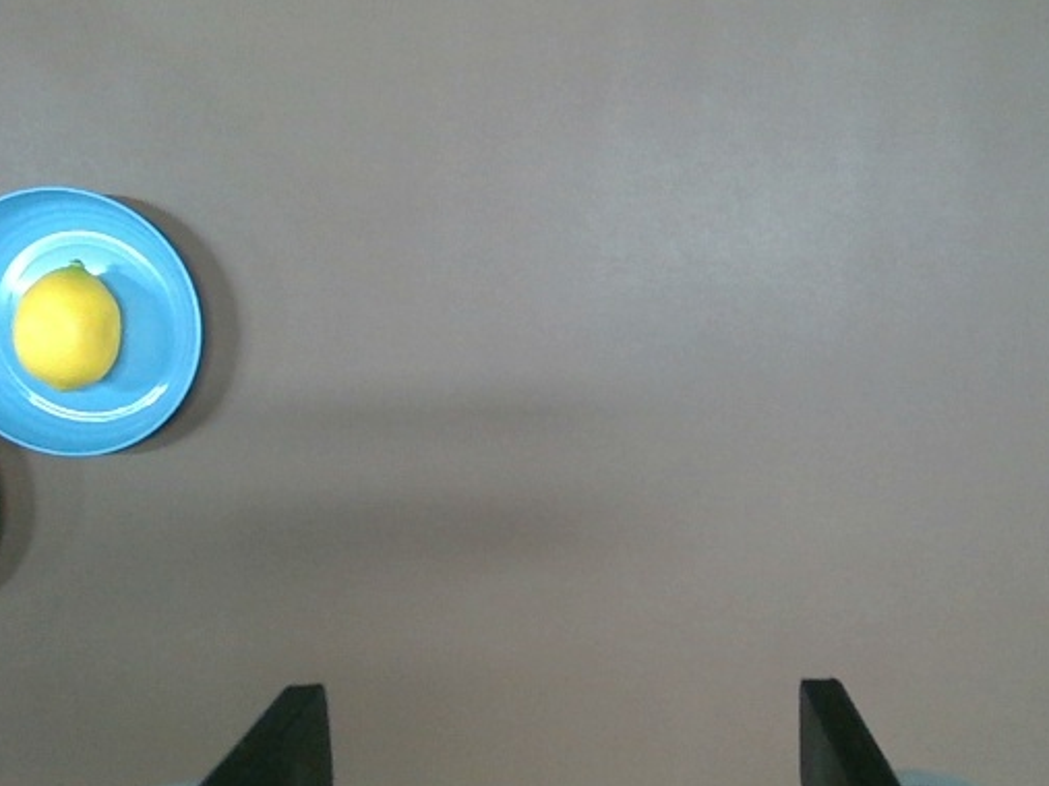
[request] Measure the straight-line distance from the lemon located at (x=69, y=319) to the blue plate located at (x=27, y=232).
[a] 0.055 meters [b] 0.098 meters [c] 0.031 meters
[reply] b
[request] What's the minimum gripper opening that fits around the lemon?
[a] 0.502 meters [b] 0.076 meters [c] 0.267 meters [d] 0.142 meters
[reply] b
